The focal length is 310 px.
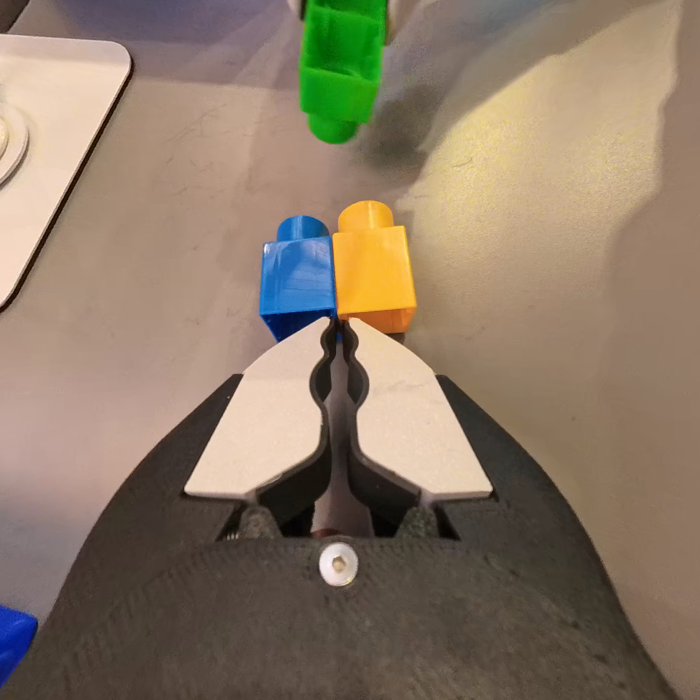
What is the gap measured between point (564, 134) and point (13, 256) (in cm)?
33.0

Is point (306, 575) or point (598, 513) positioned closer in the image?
point (306, 575)

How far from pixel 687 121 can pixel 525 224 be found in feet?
0.34

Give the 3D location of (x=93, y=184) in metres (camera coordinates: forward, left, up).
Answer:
(0.198, 0.168, 0.108)

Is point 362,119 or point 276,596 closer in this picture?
point 276,596

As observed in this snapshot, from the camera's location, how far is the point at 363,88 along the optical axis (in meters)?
0.12

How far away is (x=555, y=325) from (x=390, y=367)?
9.9cm

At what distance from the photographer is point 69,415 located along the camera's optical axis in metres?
0.16

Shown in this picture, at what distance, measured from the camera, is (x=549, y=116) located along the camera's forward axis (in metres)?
0.18

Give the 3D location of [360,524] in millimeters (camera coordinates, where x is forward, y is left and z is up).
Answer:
(136, -4, -76)

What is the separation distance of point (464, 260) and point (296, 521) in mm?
149

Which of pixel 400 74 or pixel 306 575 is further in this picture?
pixel 400 74

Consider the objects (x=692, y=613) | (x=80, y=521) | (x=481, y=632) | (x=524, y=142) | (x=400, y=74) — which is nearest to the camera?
(x=481, y=632)

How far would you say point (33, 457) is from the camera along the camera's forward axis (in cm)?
15.7

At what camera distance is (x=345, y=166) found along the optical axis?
182 mm

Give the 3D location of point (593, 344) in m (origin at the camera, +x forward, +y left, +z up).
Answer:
(0.145, -0.110, 0.003)

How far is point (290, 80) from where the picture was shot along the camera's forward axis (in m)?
0.20

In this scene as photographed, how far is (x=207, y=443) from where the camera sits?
0.237 feet

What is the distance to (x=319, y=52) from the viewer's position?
0.14 meters

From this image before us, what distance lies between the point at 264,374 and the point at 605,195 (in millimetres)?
191

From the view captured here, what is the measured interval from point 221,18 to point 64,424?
0.970 feet

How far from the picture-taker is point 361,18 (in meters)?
0.13

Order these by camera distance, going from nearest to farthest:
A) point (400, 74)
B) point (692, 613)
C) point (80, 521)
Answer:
point (692, 613), point (80, 521), point (400, 74)
